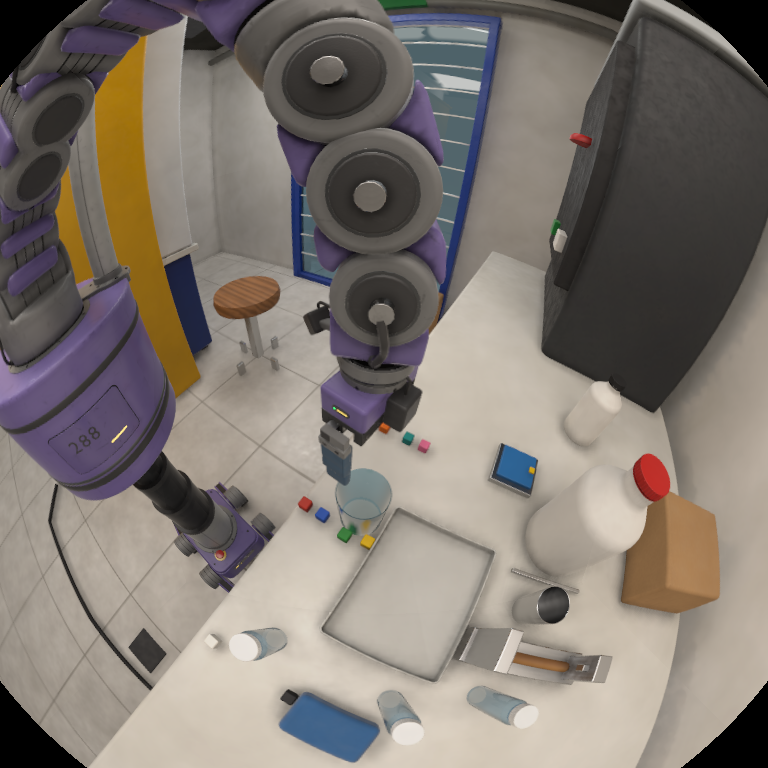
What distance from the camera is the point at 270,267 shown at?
3.30 m

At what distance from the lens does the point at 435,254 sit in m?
0.16

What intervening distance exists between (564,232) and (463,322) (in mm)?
550

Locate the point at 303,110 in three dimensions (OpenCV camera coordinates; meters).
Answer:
(-0.038, -0.129, 0.092)

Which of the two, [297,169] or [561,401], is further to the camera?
[561,401]

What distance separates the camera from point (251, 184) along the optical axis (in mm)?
2707

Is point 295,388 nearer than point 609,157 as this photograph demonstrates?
No

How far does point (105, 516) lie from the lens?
103.8cm

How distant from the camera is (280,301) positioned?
271.8cm

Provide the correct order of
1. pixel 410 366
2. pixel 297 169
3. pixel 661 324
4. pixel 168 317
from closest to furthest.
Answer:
1. pixel 297 169
2. pixel 410 366
3. pixel 661 324
4. pixel 168 317

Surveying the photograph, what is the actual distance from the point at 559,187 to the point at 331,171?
91.63 inches

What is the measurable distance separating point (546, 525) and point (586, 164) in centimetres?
114.3

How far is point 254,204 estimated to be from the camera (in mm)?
2884

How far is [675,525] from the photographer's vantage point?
35.7cm

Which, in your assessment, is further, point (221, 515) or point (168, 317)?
point (168, 317)

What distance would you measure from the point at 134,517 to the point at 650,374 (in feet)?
8.33

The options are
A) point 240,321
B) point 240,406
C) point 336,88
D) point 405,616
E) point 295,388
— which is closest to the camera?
point 336,88

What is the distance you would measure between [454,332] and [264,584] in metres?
0.92

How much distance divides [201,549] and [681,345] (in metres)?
1.85

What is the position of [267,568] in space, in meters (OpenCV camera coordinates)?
(-0.209, 0.332, 0.425)

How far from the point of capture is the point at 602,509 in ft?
1.09

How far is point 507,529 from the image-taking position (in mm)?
521

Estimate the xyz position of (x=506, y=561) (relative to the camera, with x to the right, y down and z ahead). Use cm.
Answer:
(24.3, 35.2, 47.1)
